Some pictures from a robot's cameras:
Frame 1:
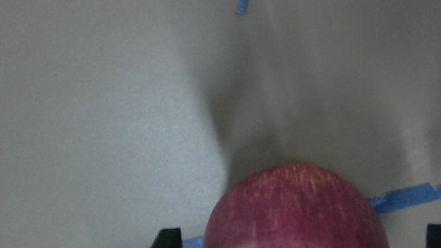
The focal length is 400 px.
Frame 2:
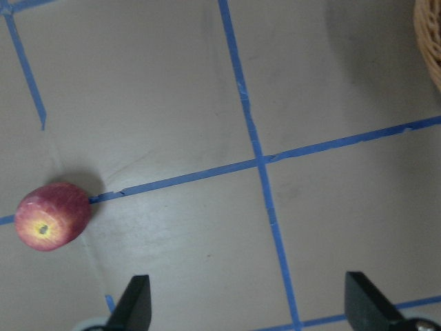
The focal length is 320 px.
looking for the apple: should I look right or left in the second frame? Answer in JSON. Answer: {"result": "left"}
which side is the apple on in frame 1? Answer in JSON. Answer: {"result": "right"}
